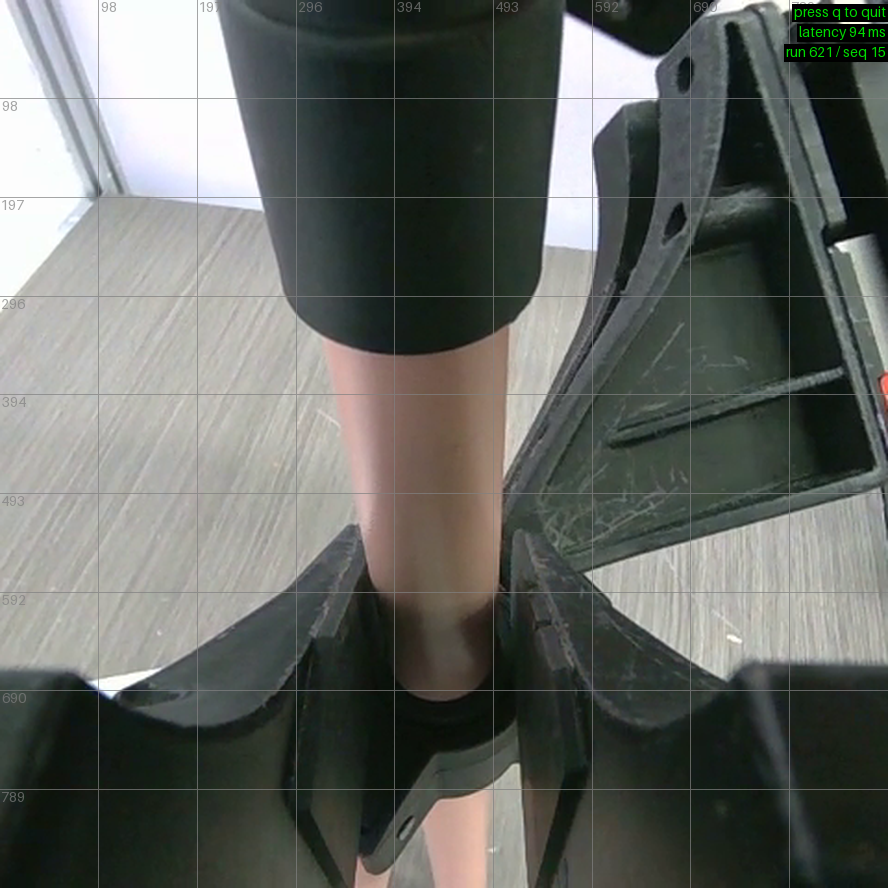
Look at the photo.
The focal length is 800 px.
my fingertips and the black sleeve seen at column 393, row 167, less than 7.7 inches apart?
yes
